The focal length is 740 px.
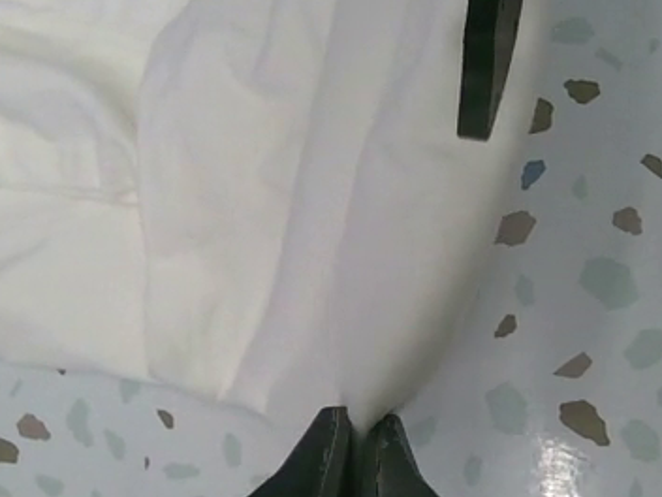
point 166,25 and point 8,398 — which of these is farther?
point 8,398

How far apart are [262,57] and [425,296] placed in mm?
179

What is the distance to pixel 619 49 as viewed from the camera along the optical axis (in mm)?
251

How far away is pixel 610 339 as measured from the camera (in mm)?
247

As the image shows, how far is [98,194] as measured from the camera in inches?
13.64

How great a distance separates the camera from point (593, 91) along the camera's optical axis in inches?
10.01

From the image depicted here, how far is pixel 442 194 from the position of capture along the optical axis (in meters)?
0.143

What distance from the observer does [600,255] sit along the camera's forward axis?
250 millimetres

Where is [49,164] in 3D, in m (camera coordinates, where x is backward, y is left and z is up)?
(-0.359, 0.130, 0.038)

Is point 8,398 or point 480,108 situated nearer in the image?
point 480,108

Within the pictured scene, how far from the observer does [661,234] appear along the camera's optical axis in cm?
24.2

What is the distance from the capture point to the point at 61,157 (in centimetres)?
35.7

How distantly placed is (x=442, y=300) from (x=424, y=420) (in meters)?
0.145

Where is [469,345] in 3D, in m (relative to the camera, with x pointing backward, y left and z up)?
(-0.269, -0.052, -0.036)

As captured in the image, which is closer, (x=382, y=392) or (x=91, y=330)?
(x=382, y=392)

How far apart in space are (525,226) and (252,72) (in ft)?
0.399

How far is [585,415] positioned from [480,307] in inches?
2.12

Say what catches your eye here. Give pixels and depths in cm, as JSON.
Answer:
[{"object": "cloth", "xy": [220, 130], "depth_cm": 29.9}]
